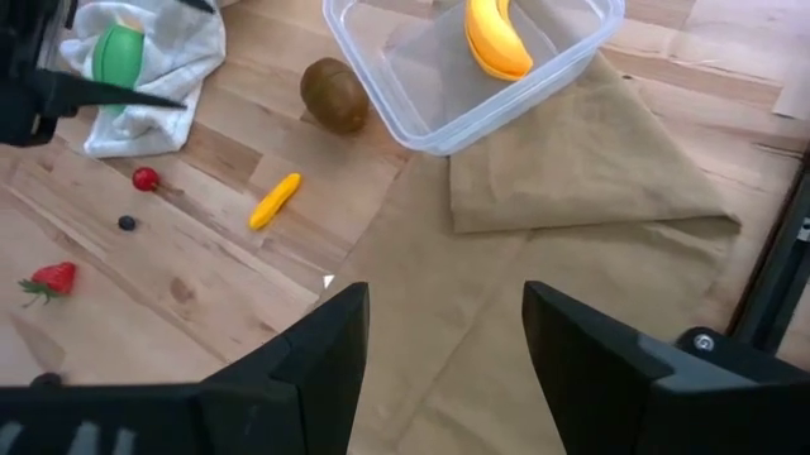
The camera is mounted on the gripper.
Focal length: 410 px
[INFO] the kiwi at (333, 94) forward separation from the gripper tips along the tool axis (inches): 10.2
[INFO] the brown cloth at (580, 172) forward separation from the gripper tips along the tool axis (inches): 8.3
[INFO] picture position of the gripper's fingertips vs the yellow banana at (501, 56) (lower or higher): lower
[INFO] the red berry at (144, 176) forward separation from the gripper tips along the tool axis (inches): 12.3
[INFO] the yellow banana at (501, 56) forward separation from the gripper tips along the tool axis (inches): 9.8
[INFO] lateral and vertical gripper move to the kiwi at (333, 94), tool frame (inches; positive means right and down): (-3.0, -1.6)
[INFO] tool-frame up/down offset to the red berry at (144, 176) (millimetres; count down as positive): 41
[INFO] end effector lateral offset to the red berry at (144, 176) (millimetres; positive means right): -285
